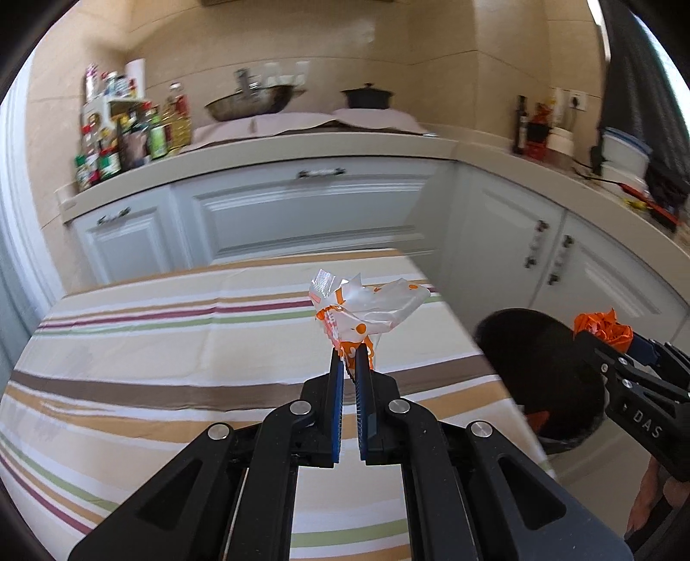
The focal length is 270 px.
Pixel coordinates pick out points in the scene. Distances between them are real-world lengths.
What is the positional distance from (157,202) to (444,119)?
1017mm

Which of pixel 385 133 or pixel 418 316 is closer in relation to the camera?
pixel 418 316

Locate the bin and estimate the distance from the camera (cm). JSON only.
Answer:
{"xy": [539, 367], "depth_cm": 41.0}

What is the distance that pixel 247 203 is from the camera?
0.617 m

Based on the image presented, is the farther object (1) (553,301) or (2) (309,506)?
(1) (553,301)

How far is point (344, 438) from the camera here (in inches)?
7.36

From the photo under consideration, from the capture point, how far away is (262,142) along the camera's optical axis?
52.5cm

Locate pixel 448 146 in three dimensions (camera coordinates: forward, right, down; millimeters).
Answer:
(642, 286, -411)

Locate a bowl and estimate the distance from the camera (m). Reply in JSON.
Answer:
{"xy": [250, 103], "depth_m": 0.604}

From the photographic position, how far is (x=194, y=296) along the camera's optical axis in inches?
13.13

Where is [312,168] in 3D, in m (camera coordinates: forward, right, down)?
(0.606, -0.091, -0.303)

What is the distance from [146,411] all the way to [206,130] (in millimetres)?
762

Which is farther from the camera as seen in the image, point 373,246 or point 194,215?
point 373,246

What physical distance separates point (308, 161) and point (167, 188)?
14.54 inches

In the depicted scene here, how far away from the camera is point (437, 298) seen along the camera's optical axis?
1.101ft

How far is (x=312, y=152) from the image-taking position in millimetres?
574

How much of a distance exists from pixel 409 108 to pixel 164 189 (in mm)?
1107

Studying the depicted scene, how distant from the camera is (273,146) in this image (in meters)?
0.538

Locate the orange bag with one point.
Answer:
(604,328)

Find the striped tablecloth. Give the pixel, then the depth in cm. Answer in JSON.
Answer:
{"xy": [173, 345], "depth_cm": 25.6}

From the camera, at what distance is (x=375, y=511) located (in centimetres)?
13.6
